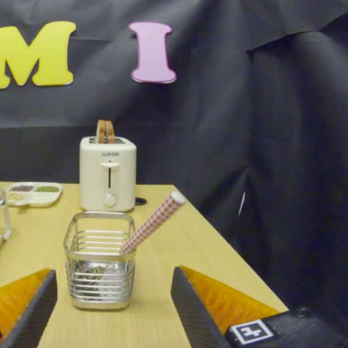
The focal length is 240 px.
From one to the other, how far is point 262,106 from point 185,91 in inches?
12.11

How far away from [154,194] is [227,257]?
33.9 cm

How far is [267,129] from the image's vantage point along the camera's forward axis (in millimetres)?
849

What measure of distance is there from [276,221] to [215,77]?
0.652 meters

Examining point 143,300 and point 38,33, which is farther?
point 38,33

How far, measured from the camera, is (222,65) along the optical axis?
86.4cm

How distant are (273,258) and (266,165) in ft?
1.268

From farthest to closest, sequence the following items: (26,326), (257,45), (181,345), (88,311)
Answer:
(257,45) → (88,311) → (181,345) → (26,326)

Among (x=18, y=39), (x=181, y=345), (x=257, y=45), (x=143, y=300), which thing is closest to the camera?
(x=181, y=345)

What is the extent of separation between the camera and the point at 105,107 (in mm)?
770

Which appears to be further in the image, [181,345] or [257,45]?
[257,45]

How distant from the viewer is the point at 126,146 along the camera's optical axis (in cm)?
48.6

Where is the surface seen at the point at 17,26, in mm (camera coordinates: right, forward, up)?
(-533, 579, 661)

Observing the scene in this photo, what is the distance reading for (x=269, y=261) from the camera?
0.784 meters

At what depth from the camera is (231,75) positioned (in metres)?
0.884

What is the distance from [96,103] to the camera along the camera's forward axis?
2.483 ft

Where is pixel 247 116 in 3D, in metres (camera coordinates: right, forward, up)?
(0.316, 0.938, 0.270)

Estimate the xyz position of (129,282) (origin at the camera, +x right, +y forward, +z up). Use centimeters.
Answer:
(-4.2, 23.2, -13.6)

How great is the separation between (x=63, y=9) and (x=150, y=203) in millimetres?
871

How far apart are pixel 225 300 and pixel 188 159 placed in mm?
814

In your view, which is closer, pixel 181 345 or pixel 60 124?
pixel 181 345

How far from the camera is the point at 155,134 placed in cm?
84.8

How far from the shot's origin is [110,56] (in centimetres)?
73.1
